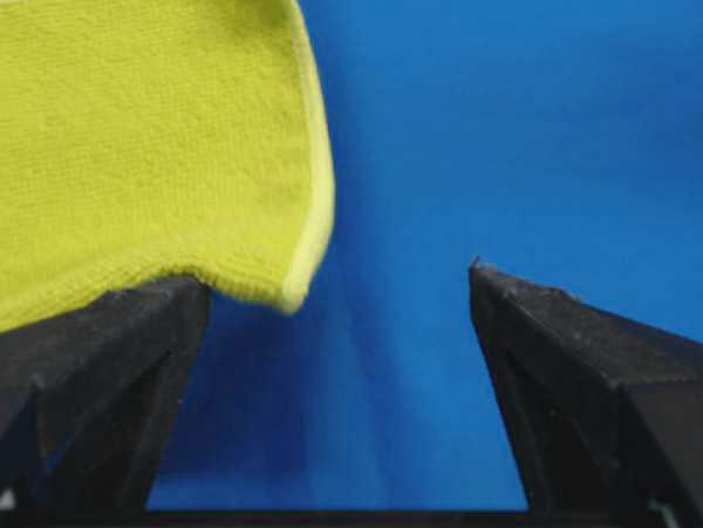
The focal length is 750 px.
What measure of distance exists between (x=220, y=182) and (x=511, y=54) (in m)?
0.104

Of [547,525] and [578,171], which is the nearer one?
[547,525]

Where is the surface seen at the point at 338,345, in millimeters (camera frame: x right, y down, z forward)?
(-4, 24, 218)

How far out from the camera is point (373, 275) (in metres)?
0.224

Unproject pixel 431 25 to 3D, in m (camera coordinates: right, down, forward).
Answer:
(0.026, -0.078, 0.245)

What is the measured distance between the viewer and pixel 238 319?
8.61 inches

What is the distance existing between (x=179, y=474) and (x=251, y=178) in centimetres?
8.6

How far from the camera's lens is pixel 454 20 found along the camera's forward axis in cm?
24.5

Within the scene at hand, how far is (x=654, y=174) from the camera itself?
235 millimetres

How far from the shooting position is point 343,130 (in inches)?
9.22

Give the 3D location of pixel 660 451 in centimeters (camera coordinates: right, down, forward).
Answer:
(3.7, 2.2, 8.9)

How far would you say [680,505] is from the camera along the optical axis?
87mm

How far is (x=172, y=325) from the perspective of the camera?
0.452 ft

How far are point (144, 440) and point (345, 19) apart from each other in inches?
6.40

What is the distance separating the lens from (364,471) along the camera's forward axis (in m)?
0.211

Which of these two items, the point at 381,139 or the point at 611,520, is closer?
the point at 611,520

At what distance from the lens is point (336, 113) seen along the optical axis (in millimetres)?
235

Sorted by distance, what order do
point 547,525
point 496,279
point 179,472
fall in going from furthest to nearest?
point 179,472 → point 496,279 → point 547,525

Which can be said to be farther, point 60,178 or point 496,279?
point 60,178

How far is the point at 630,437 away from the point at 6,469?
0.075 meters

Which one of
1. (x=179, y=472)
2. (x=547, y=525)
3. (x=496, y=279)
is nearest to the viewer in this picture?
(x=547, y=525)

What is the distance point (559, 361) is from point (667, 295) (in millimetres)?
131
